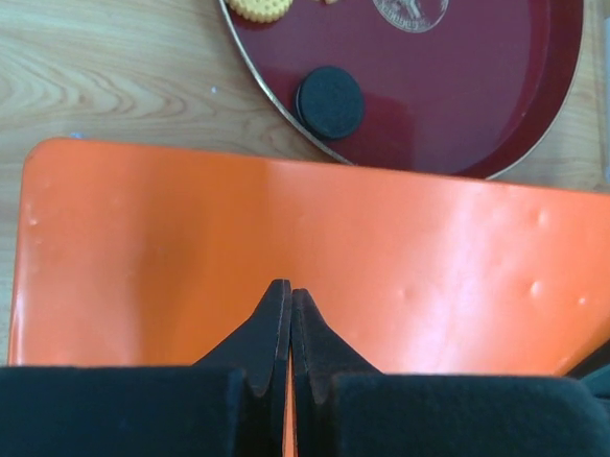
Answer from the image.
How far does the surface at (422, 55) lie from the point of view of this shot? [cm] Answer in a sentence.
The surface at (422, 55) has a depth from the camera of 33.1 centimetres.
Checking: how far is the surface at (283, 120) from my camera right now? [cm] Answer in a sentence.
From where the picture was taken, the surface at (283, 120) is about 29.3 centimetres away.
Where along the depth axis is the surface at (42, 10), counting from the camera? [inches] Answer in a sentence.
Along the camera's viewing axis, the surface at (42, 10) is 9.4 inches out.
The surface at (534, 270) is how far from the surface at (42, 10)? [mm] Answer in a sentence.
The estimated distance from the surface at (534, 270) to the surface at (42, 10) is 288 millimetres.
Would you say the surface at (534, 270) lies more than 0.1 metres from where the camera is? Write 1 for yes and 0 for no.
1
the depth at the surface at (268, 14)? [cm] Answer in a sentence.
The surface at (268, 14) is at a depth of 27.3 centimetres.
